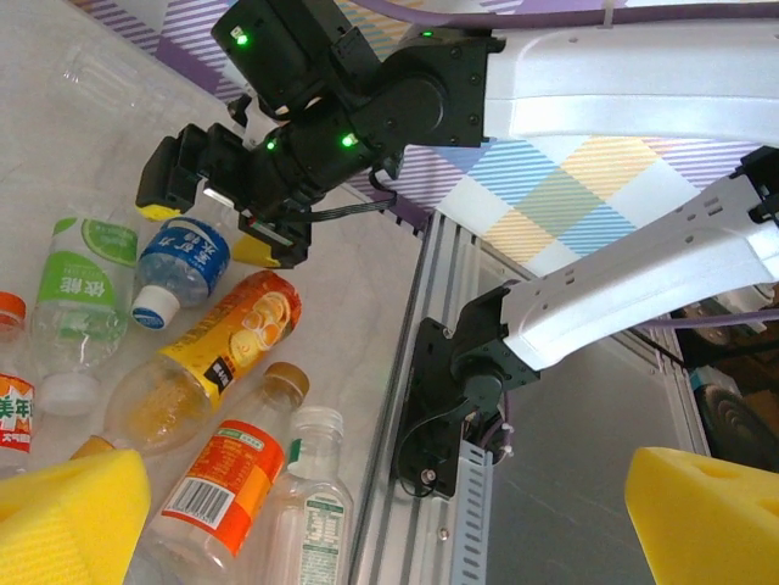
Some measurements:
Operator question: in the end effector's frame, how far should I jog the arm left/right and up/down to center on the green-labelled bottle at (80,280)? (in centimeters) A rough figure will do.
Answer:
left by 21 cm, then down by 6 cm
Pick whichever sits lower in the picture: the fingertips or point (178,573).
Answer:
point (178,573)
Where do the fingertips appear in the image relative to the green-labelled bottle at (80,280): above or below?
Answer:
below
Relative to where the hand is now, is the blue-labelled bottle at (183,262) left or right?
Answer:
left
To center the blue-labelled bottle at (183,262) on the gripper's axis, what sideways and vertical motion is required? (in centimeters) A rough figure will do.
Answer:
left by 16 cm, then down by 7 cm
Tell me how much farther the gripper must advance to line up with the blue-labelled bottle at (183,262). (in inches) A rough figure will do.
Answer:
~11 in
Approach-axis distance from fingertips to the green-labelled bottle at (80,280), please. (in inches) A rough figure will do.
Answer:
~9 in
